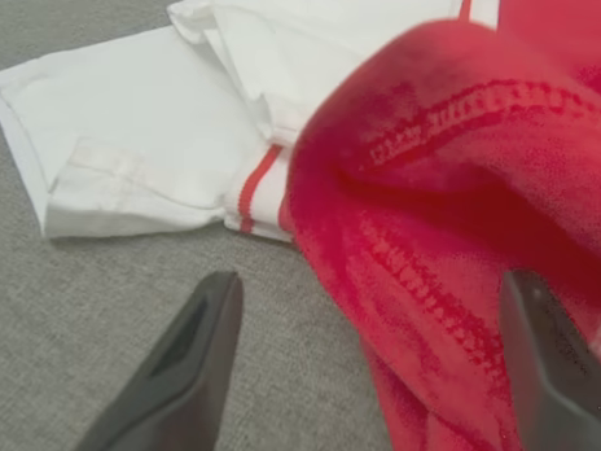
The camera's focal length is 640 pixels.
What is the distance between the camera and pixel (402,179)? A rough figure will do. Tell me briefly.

0.12 m from the camera.

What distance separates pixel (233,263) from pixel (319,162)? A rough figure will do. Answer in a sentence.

My estimate is 0.05 m.

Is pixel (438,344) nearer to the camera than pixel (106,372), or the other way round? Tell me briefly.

Pixel (438,344), it seems.

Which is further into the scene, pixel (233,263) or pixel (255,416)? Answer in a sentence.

I think pixel (233,263).

